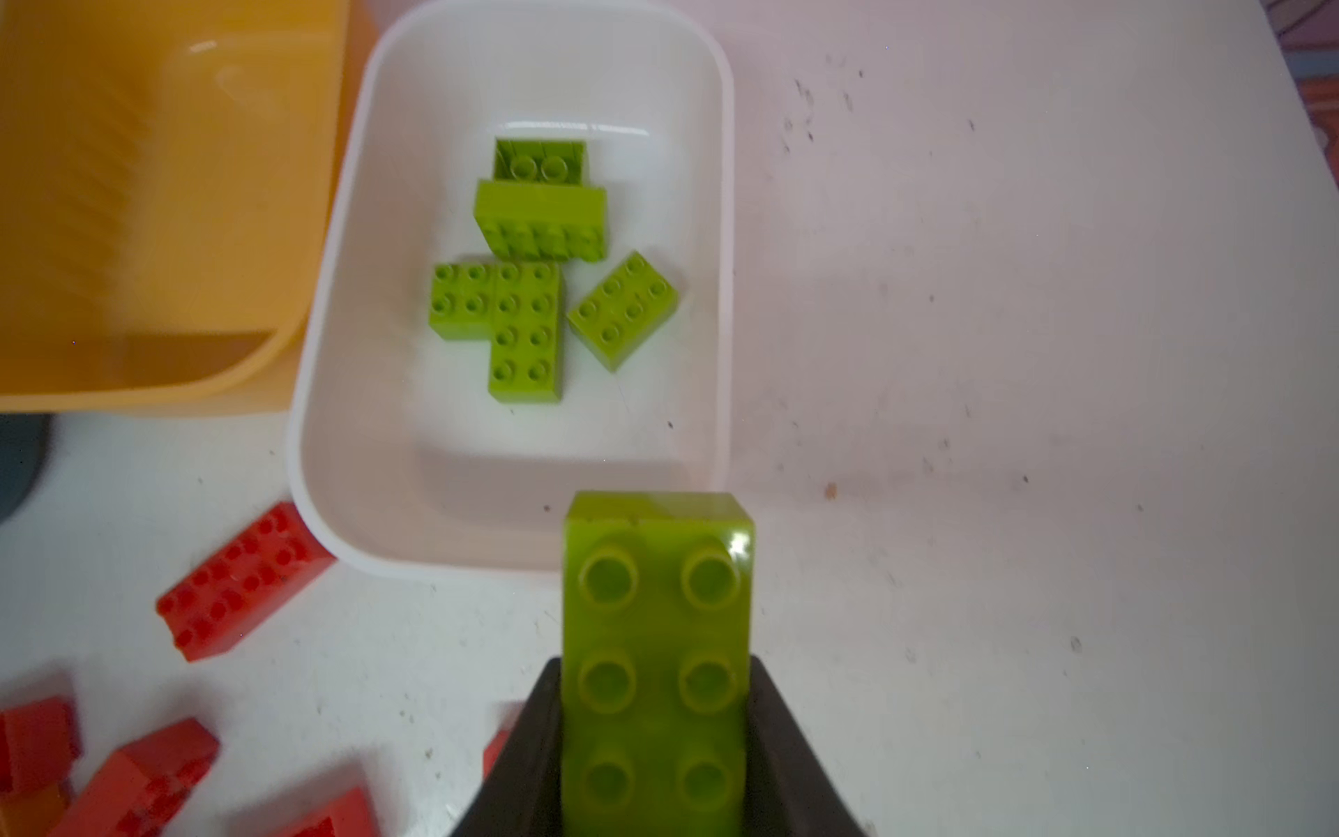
Prompt: If you crop this photo a little at a time from the bottom edge, which of the lime green brick at pixel (527, 294) or the green lego at pixel (657, 565) gets cut off first?
Response: the green lego

Prompt: In a mirrored copy of this image, which would be further left, the studs-up red lego at pixel (272, 559) or the green lego at pixel (657, 565)?
Response: the green lego

Prompt: Imagine arms parked at each side of the frame. Which arm, left or right, would need to stretch more to reach the studs-up red lego at pixel (272, 559)?
Response: right

